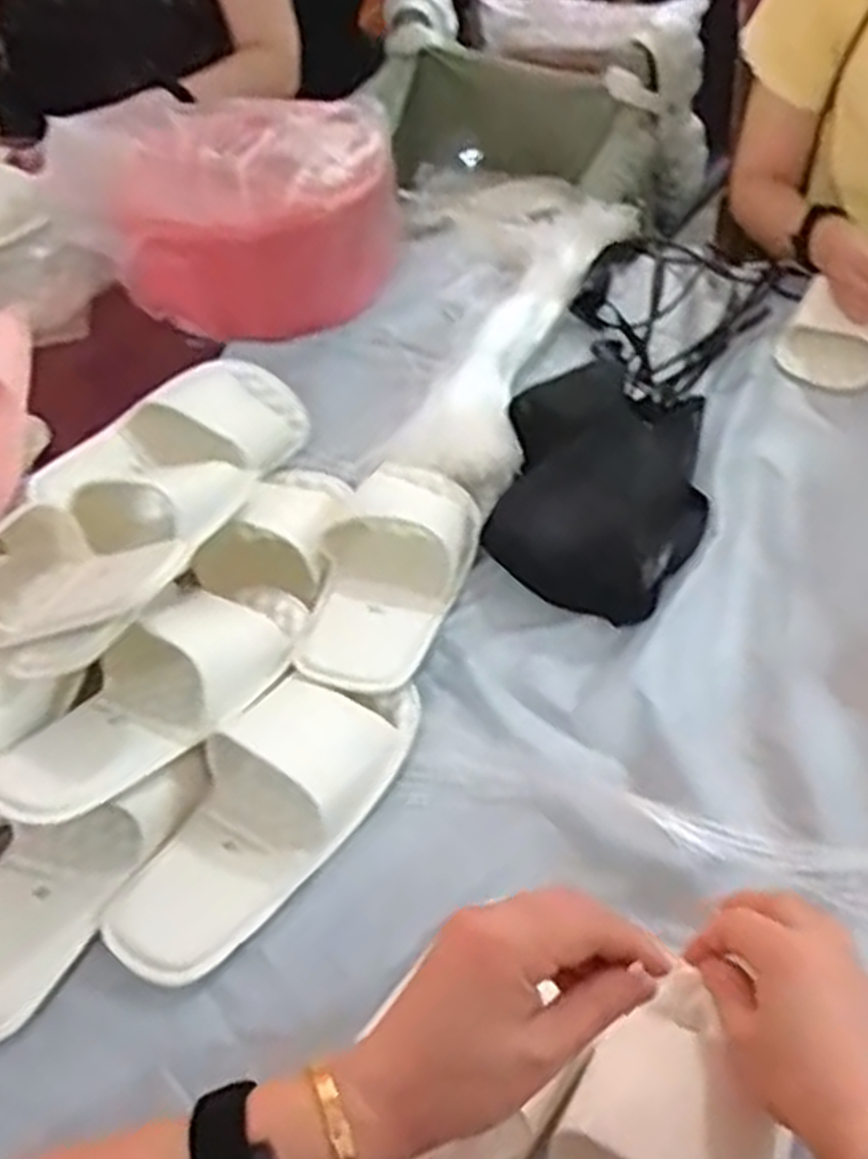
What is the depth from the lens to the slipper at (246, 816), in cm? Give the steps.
Edge pixels: (412, 686), (133, 973)
Physical span across the view: about 23.5 cm
Span in pixels = sqrt((412 - 133)^2 + (973 - 686)^2) = 400 px
Focal length: about 1050 px
Depth = focal length * physical span / span in pixels = 1050 * 23.5 / 400 = 61.7 cm
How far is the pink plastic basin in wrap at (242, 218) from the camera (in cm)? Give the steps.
Edge pixels: (50, 207), (397, 207)
Physical span across the view: about 35.5 cm
Span in pixels = 397 - 50 = 347 px
Depth = focal length * physical span / span in pixels = 1050 * 35.5 / 347 = 107.4 cm
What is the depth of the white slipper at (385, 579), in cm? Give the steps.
Edge pixels: (429, 471), (341, 691)
Physical span across the view: about 16.7 cm
Span in pixels = sqrt((429 - 341)^2 + (691 - 471)^2) = 237 px
Depth = focal length * physical span / span in pixels = 1050 * 16.7 / 237 = 74.0 cm
